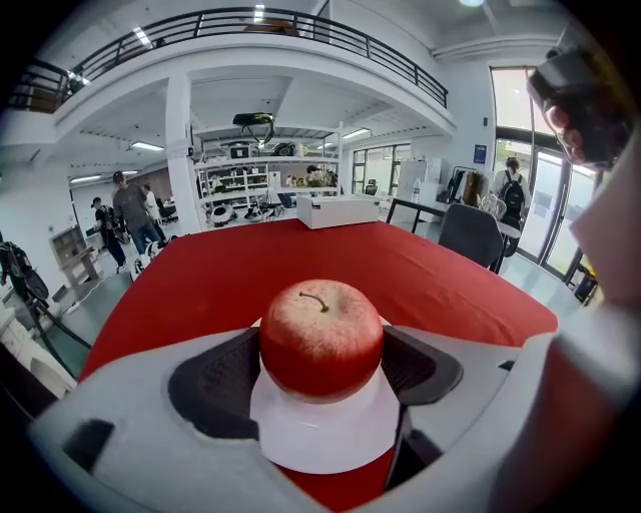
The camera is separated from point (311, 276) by 234 mm.
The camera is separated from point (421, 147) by 3422 mm.
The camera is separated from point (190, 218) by 1498 mm.
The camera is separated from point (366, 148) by 5052 mm.
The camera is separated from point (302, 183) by 2093 mm.
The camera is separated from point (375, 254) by 295 mm.
